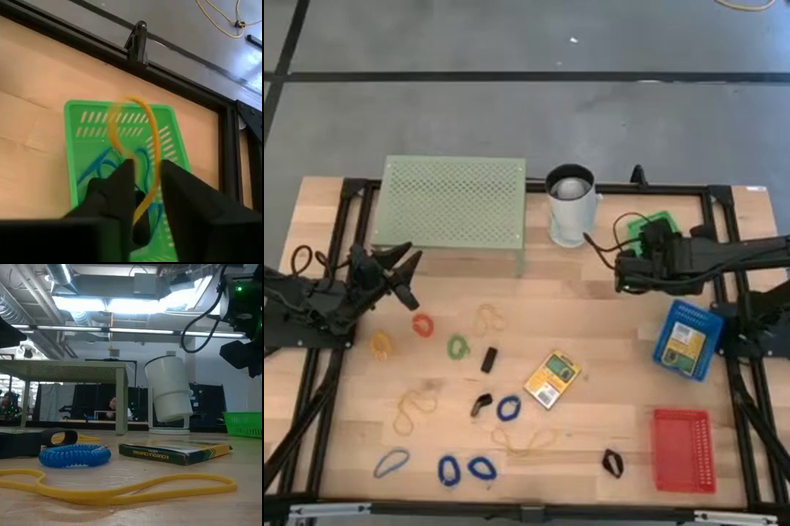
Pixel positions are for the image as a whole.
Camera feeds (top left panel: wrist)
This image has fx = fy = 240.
I need the distance between the fingertips and the black frame rail seen at (186,82). Use centimetres.
Answer:
25.4 cm
Relative to the TCP, is the green basket seen at (86,125) off to the right? Write 1 for yes and 0 for no.
Answer:
0
